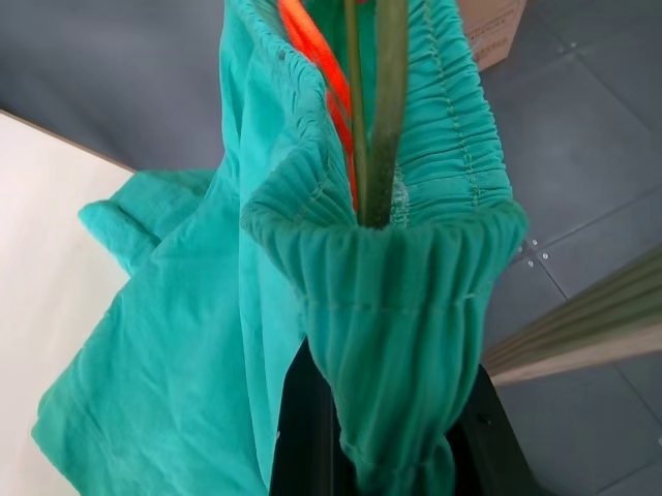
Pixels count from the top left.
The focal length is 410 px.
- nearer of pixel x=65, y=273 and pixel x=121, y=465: pixel x=121, y=465
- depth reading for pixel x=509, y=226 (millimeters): 67
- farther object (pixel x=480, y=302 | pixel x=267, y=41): pixel x=267, y=41
